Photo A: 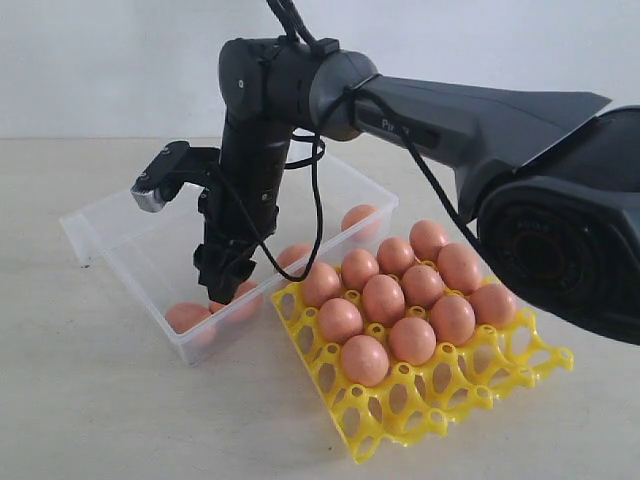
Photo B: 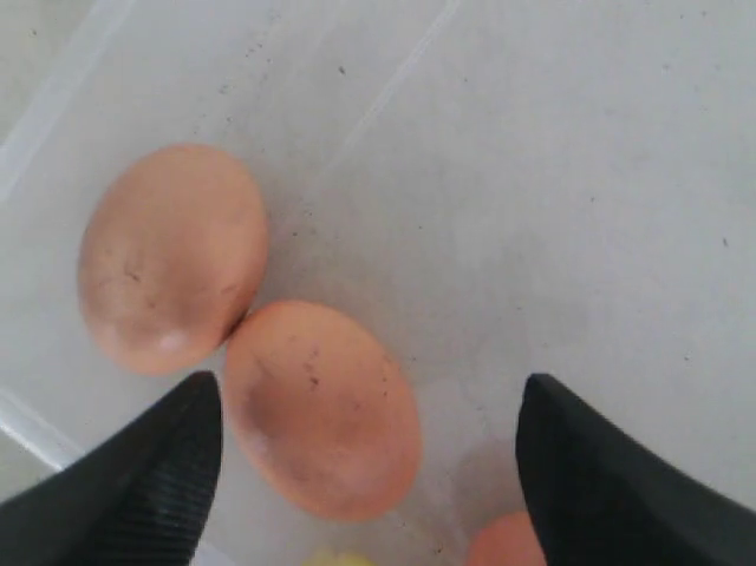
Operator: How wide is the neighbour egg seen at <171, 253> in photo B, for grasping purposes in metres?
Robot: 0.042m
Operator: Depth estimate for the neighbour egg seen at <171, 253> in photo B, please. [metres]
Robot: 0.130m
